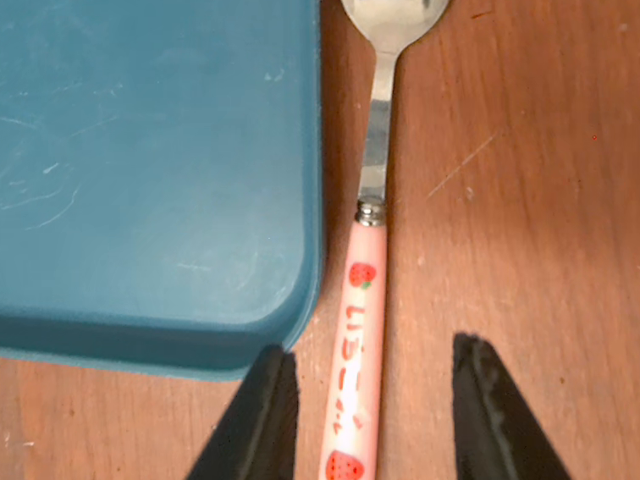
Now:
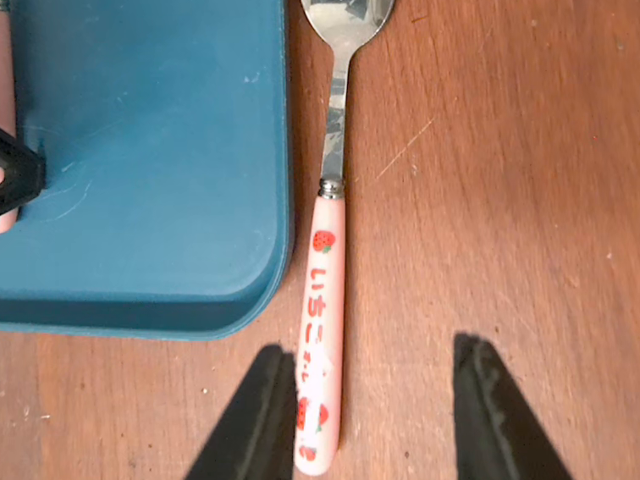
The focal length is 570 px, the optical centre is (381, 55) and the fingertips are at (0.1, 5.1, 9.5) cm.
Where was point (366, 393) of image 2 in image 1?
[405, 441]
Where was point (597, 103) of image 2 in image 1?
out of view
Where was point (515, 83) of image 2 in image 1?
[596, 98]
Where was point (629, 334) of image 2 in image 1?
out of view
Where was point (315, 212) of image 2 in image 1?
[351, 239]
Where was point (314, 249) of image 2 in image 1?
[350, 282]
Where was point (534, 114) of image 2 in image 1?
[619, 136]
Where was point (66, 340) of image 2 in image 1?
[51, 365]
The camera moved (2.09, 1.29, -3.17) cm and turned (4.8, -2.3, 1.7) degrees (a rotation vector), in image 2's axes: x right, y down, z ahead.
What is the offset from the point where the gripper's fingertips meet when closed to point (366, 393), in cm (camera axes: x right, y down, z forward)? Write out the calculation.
Same point in image 1: (405, 441)
Lens distortion: small
Without the rotation = (405, 441) rotated by (-4.8, 2.3, -1.7) degrees = (443, 515)
Shift in y = 515 - 393 = 122 px
Pixels from centre = 515 - 55 = 460 px
Depth = (focal length × move down - pixels from centre × move ahead) / shift = (570 × 1.29 - 460 × (-3.17)) / 122 = (735.3 - (-1458.2)) / 122 = 2193.5 / 122 = 18.0 cm
Right of the camera ≈ -0.5 cm
Down from the camera ≈ 10.0 cm
Offset = (right, down, depth) - fingertips = (-0.5, 10.0, 18.0) - (0.1, 5.1, 9.5) = (-0.6, 4.9, 8.5) cm
Is that point where the fingertips would close? no
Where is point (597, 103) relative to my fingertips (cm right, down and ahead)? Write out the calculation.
Same point in image 1: out of view, so can't triangulate
Depth ≈ 16.7 cm
Right of the camera = (x - centre x) × depth / focal length = (597 - 381) × 16.7 / 570 = 6.3 cm
Down from the camera = (y - centre y) × depth / focal length = (103 - 55) × 16.7 / 570 = 1.4 cm
Offset = (right, down, depth) - fingertips = (6.3, 1.4, 16.7) - (0.1, 5.1, 9.5) = (6.2, -3.7, 7.2) cm
Is that point where the fingertips would close? no
